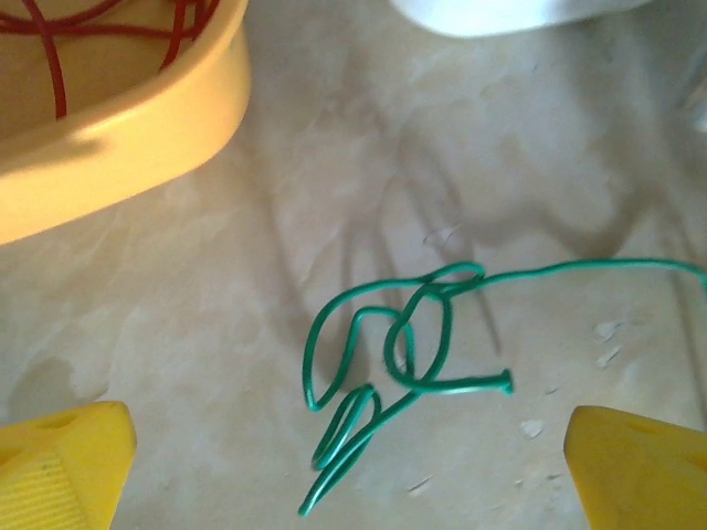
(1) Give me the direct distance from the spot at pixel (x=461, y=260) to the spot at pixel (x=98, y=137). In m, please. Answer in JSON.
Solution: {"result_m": 0.126}
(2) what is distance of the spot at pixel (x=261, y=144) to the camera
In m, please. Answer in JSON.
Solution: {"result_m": 0.176}
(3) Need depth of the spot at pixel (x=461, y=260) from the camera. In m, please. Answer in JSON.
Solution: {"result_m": 0.169}
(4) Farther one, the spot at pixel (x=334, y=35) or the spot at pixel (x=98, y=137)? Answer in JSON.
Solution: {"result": "spot at pixel (x=334, y=35)"}
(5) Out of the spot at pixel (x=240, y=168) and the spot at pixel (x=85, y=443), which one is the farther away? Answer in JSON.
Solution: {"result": "spot at pixel (x=240, y=168)"}
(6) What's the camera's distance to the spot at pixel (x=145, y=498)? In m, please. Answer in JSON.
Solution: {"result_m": 0.149}
